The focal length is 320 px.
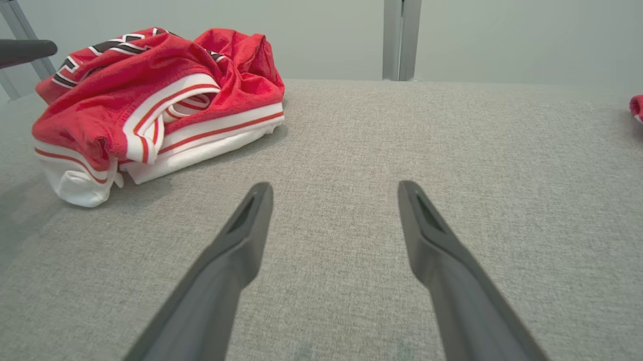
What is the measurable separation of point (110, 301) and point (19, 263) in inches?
3.62

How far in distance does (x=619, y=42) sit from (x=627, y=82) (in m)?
0.10

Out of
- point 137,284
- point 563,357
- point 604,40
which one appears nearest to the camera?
point 563,357

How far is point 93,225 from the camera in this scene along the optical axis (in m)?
0.23

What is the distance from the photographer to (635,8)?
530 mm

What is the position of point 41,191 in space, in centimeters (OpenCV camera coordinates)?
(-24.7, 1.0, 27.2)

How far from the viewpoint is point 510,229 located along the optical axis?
19.6 centimetres

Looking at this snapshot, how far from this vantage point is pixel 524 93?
349 millimetres

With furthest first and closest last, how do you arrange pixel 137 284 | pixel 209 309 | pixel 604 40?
pixel 604 40, pixel 137 284, pixel 209 309

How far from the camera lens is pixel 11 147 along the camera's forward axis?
34.3 cm

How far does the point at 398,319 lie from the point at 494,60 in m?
0.67

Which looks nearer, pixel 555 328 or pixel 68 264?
pixel 555 328

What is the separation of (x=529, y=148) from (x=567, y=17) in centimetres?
51.3

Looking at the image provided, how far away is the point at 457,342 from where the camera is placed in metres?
0.07

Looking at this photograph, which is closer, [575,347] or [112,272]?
[575,347]

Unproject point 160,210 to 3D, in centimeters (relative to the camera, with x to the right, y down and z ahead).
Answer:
(-12.1, 2.3, 23.7)

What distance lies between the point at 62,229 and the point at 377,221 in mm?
234

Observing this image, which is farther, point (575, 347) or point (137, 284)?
point (137, 284)

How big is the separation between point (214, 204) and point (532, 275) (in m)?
0.21

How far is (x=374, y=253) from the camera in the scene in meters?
0.19

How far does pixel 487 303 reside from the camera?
0.07 m

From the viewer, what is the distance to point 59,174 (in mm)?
237

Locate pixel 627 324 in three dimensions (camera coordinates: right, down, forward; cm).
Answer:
(15.1, 7.1, 15.0)
